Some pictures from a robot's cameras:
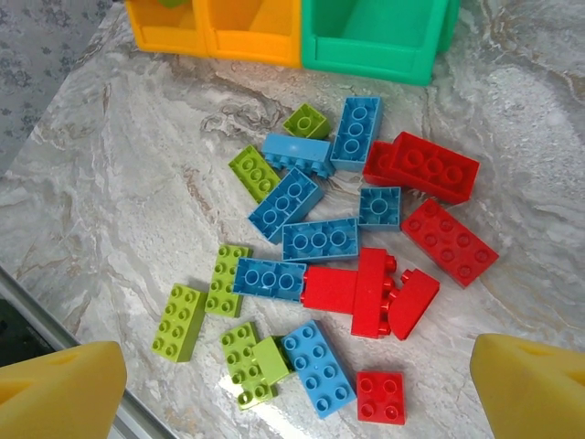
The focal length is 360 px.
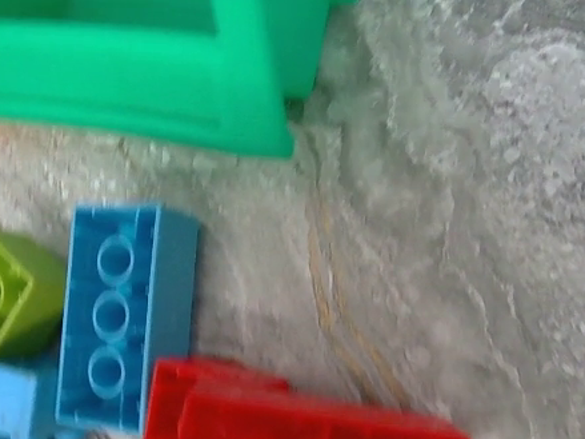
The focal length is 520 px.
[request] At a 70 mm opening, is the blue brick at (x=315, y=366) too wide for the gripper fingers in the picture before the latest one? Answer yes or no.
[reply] no
